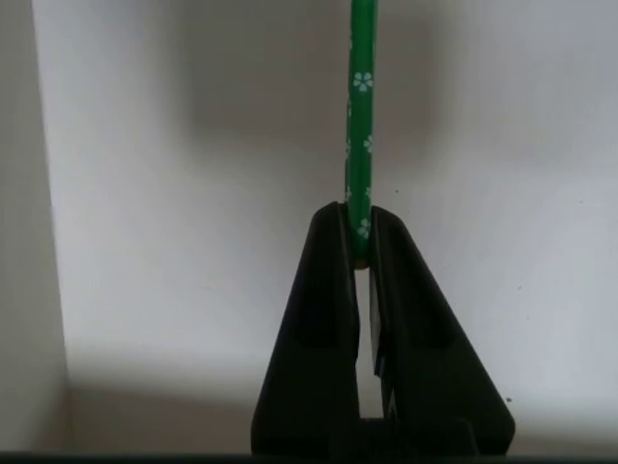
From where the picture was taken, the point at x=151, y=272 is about 19.9 cm away.
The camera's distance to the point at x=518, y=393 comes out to 21.0 cm.
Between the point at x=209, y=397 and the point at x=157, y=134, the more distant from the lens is the point at x=209, y=397.
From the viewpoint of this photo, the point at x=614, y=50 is 15.5 cm away.
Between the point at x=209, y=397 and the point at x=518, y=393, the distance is 15.9 cm.
